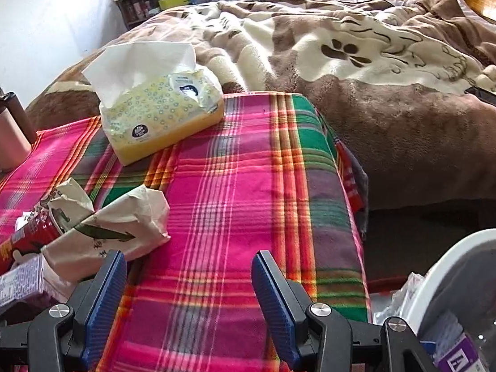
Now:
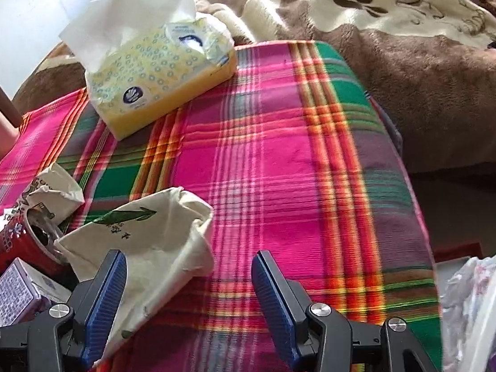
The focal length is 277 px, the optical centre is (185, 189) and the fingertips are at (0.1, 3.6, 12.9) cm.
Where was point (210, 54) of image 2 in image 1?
[203, 103]
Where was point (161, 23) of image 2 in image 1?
[166, 73]
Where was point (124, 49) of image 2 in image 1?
[135, 91]
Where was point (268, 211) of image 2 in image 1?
[234, 225]
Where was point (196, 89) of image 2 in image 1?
[189, 130]
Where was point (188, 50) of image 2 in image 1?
[186, 98]
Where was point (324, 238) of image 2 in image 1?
[274, 245]
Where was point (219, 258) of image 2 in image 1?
[196, 255]
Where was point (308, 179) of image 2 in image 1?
[266, 203]
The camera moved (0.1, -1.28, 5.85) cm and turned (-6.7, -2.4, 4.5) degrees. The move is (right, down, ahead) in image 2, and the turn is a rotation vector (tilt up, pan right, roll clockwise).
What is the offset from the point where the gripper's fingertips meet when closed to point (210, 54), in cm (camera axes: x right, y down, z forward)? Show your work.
Match in image 1: (203, 103)
Lens distortion: too large to triangulate
Depth by eye ≈ 21.2 cm
Right of the camera ≈ 2.1 cm
Down from the camera ≈ -11.3 cm
From the fingertips = (right, down, depth) - fingertips = (2.1, -11.3, 21.2) - (0.1, 3.6, 12.9) = (2.0, -14.9, 8.3) cm
Would the fingertips close on that exact spot? no
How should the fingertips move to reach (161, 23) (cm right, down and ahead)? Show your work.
Match in image 1: (166, 73)
Lens distortion: too large to triangulate
Depth by eye ≈ 22.2 cm
Right of the camera ≈ -2.2 cm
Down from the camera ≈ -15.3 cm
From the fingertips = (right, down, depth) - fingertips = (-2.2, -15.3, 22.2) - (0.1, 3.6, 12.9) = (-2.3, -18.9, 9.3) cm
Would the fingertips close on that exact spot? no
